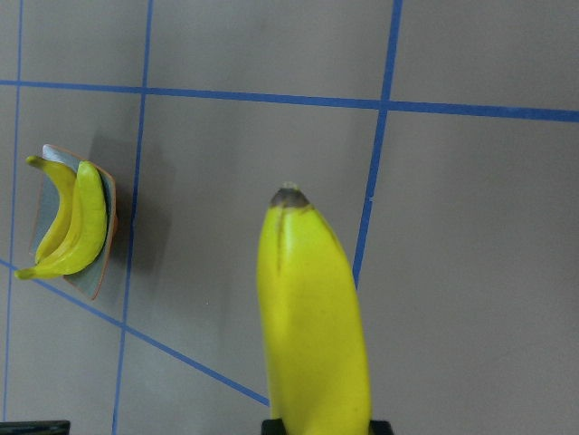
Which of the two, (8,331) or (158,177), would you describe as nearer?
(158,177)

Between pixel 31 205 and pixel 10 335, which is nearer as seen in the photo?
pixel 31 205

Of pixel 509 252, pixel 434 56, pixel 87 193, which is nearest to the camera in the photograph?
pixel 509 252

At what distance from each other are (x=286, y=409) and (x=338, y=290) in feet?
0.146

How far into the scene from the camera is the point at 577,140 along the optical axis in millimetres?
366

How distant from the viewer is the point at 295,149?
0.521 m

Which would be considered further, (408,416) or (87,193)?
(87,193)

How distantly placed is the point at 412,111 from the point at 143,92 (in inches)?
17.16

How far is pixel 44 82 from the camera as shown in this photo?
2.693ft

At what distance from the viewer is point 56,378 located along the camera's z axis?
854 millimetres

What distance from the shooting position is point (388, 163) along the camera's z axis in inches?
18.04

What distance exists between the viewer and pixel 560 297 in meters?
0.379

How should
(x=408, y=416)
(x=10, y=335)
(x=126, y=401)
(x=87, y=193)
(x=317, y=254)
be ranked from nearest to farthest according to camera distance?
1. (x=317, y=254)
2. (x=408, y=416)
3. (x=87, y=193)
4. (x=126, y=401)
5. (x=10, y=335)

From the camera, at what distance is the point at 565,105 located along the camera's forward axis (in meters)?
0.370

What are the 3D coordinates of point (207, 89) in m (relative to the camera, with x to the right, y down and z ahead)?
(-0.117, -0.180, 0.594)

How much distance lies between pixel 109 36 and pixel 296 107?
1.322ft

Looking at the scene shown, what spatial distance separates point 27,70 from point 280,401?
0.957 m

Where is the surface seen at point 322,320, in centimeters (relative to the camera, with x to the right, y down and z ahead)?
(1.1, 3.5, 13.8)

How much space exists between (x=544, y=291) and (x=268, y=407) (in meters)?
0.371

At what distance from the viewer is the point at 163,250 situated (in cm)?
66.0

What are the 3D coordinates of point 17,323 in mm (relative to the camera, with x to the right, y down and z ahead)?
(-610, 240, 932)

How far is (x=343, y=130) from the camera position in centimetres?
48.5

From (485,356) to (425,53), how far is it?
1.025ft
